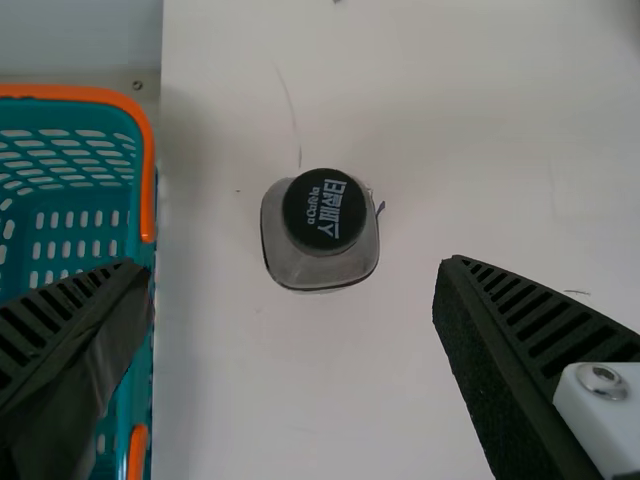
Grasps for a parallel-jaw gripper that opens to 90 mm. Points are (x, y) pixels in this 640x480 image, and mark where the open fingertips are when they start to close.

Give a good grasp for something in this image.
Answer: [[308, 312], [317, 153]]

